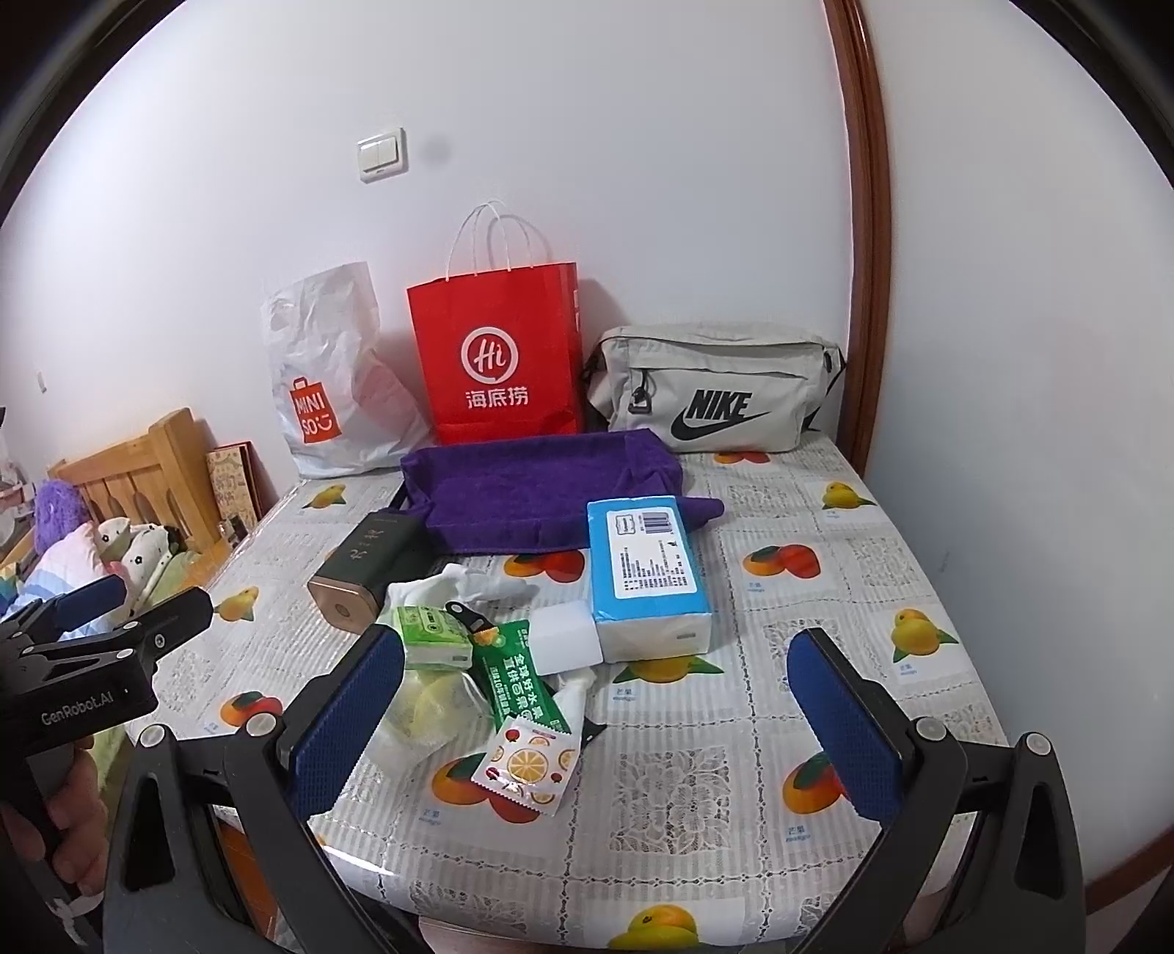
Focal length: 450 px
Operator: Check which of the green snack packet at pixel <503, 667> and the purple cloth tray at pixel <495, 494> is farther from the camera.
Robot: the purple cloth tray
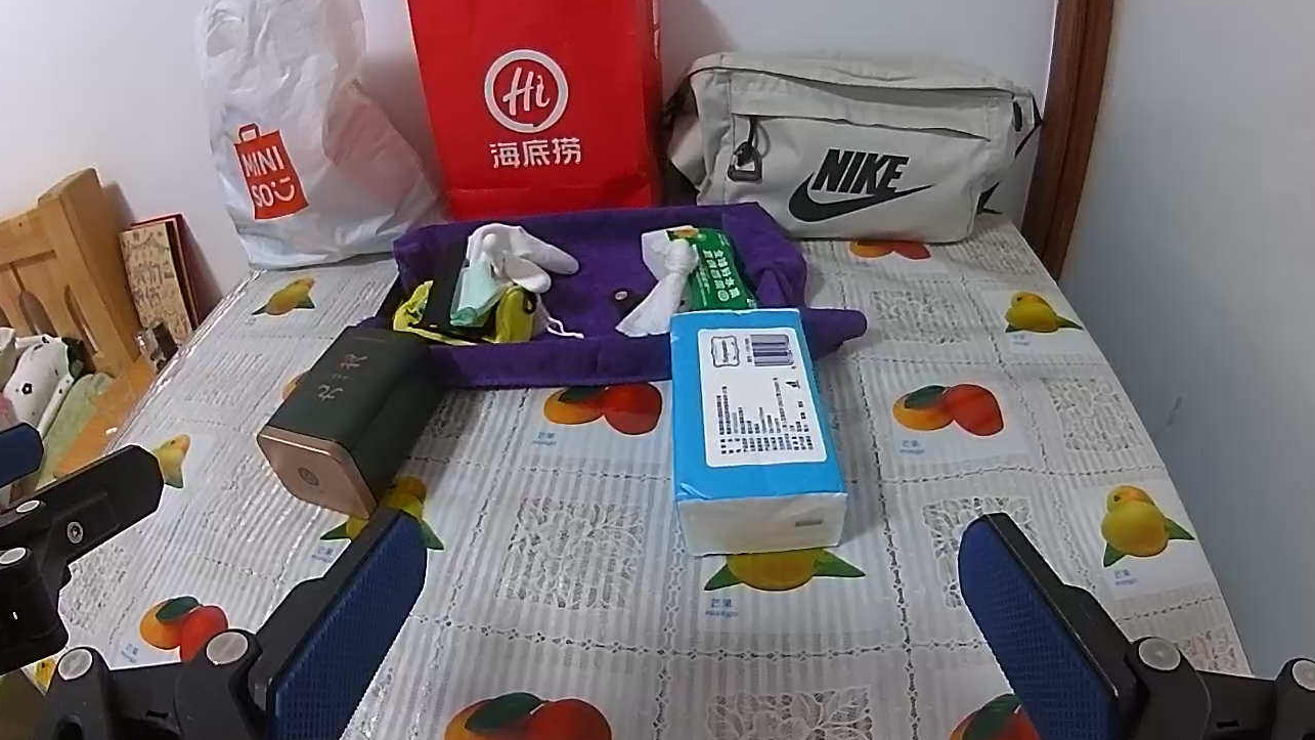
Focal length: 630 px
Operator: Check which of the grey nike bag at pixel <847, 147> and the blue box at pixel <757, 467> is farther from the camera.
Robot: the grey nike bag
